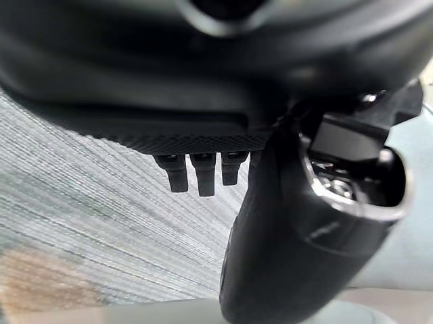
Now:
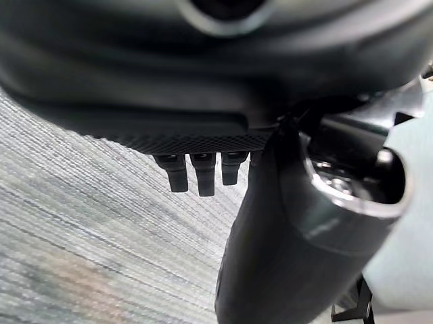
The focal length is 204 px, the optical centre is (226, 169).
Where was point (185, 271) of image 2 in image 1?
[162, 260]
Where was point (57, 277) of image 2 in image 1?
[47, 271]
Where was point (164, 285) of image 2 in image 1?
[142, 273]
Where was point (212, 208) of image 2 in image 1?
[186, 203]
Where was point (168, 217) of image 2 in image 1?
[146, 214]
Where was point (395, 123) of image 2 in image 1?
on the gripper
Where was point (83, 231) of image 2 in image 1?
[68, 229]
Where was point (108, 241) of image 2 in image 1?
[92, 237]
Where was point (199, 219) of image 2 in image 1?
[175, 214]
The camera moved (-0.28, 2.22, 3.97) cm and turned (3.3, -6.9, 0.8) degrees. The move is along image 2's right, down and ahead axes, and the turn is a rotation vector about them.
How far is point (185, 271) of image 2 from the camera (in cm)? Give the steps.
In image 1: (162, 260)
Lens distortion: small
With the camera's turn undone = (162, 260) rotated by (-3.3, 6.9, -0.8) degrees = (188, 272)
Parallax in x = 188 - 185 = 3 px, too small to triangulate
Depth by eye ≈ 30.1 cm
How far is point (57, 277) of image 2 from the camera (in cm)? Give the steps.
In image 1: (47, 271)
Lens distortion: small
With the camera's turn undone = (47, 271) rotated by (-3.3, 6.9, -0.8) degrees = (83, 278)
Parallax in x = 83 - 57 = 26 px
Pixels from centre = 83 - 226 = -143 px
Depth = (focal length × move right - pixels from centre × move ahead) / parallax = (204 × (-0.28) - (-143) × 3.97) / 26 = (-57.12 - (-567.71)) / 26 = 510.59 / 26 = 19.6 cm
